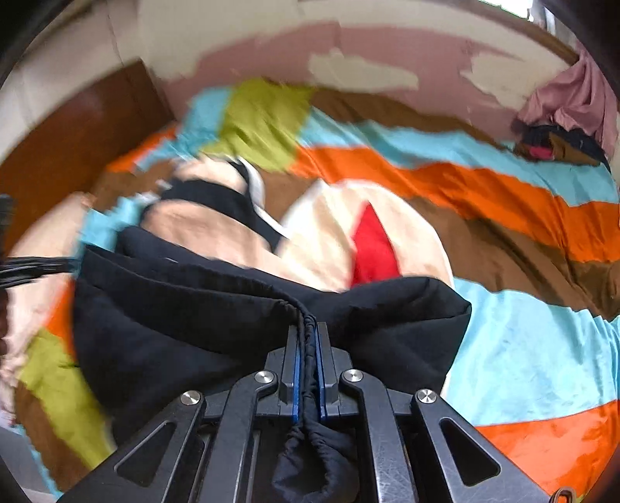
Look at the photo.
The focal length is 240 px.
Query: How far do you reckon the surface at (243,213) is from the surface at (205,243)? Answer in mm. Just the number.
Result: 77
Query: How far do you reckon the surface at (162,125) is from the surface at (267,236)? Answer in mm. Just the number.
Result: 1166
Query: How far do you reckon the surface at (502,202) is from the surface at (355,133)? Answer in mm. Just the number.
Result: 365
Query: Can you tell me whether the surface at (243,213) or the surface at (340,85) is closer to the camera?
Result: surface at (243,213)
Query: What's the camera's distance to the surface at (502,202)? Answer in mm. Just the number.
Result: 339
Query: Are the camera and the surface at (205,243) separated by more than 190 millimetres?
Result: Yes
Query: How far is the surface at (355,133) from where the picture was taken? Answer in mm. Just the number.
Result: 493
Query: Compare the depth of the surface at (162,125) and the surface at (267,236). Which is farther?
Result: surface at (162,125)
